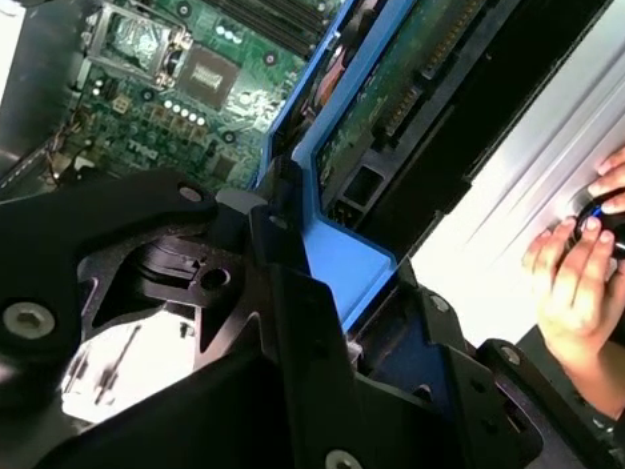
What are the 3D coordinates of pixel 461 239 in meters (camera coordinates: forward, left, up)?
(0.537, -0.150, -0.005)

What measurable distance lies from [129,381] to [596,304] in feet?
1.674

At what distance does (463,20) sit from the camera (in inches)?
4.73

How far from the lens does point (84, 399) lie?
0.623m

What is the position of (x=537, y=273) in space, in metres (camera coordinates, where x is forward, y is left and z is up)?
(0.523, -0.221, -0.039)

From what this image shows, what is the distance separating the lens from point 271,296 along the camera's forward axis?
0.091 metres

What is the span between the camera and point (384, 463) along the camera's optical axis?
0.254 feet

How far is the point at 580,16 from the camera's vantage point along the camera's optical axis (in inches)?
4.42

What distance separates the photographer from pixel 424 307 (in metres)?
0.126

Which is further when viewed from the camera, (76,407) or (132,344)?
(76,407)

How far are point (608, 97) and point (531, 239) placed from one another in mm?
147

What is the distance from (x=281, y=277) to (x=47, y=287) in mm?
39

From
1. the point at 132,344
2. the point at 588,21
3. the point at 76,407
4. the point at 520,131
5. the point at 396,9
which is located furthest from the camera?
the point at 76,407

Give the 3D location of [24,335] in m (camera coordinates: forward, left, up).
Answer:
(0.064, 0.036, -0.013)

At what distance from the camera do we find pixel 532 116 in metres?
0.480

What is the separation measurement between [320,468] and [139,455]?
2.2 centimetres

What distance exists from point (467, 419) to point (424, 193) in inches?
2.44

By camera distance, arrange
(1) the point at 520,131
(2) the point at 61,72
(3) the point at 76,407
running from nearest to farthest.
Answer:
1. (2) the point at 61,72
2. (1) the point at 520,131
3. (3) the point at 76,407

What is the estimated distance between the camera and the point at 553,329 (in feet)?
1.772

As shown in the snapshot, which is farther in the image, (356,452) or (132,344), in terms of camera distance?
(132,344)

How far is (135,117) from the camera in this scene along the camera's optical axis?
1.450 feet

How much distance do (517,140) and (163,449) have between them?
19.17 inches

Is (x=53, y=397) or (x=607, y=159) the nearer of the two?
(x=53, y=397)
